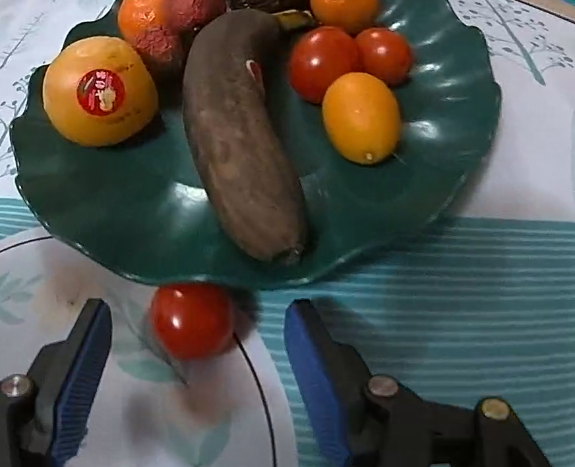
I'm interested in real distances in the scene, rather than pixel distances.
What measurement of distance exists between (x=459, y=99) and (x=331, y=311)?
0.105m

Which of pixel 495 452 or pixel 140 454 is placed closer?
pixel 495 452

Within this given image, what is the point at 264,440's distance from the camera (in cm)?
11.6

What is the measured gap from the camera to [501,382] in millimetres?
118

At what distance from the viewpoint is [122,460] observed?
0.113 meters

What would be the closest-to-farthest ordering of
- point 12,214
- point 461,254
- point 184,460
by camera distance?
point 184,460, point 461,254, point 12,214

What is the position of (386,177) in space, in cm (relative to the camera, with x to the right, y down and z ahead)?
(3.8, -2.1, 14.9)

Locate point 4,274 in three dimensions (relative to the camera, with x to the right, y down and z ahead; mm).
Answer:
(-128, 21, 152)

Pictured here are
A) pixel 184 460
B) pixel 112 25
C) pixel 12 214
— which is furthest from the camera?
pixel 112 25

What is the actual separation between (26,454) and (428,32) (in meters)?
0.231

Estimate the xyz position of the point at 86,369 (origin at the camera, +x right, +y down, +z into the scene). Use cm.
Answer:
(-4.6, 3.3, 8.3)

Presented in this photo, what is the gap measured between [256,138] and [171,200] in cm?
5.0

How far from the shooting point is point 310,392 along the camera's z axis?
9.7 centimetres

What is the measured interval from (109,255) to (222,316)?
0.044 m

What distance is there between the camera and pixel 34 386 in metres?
0.068

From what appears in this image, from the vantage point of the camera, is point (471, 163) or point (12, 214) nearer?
point (471, 163)

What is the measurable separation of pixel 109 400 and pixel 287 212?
0.089 m

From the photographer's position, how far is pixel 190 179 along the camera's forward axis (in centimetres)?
16.3

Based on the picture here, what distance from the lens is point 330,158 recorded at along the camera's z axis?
16.1 centimetres

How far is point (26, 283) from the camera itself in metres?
0.149

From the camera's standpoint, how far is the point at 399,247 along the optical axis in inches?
5.79

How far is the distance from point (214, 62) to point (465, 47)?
12.2 cm

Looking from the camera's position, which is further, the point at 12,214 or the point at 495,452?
the point at 12,214
